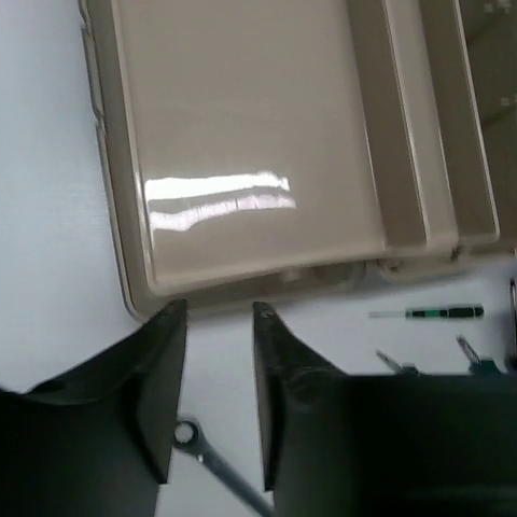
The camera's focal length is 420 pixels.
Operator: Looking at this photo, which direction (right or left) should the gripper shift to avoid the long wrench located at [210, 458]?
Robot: Right
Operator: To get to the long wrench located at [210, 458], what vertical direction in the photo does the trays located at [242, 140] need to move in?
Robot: Down
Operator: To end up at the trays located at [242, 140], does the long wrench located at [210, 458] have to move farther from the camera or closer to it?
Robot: Closer
